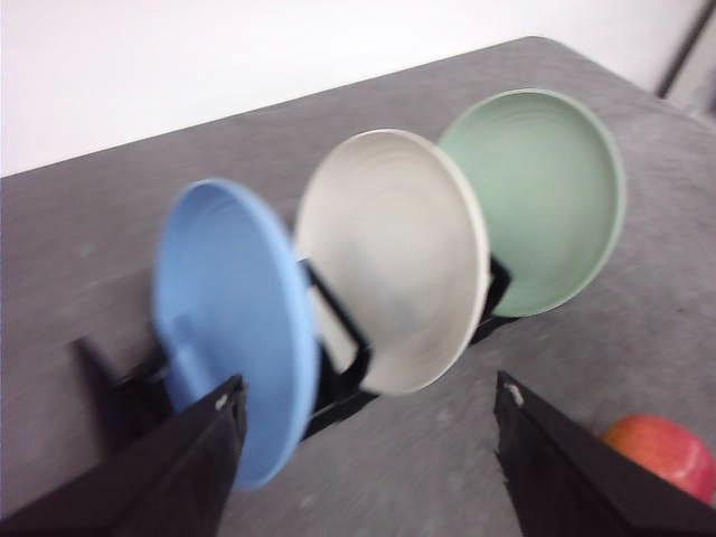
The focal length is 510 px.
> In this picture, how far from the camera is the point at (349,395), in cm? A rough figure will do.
approximately 41 centimetres
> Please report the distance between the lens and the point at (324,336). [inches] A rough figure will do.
approximately 18 inches
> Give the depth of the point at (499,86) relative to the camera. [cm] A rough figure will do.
approximately 81 centimetres
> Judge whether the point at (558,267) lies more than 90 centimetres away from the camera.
no
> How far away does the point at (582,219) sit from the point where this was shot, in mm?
approximately 431 millimetres
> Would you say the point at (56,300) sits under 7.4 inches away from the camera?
no
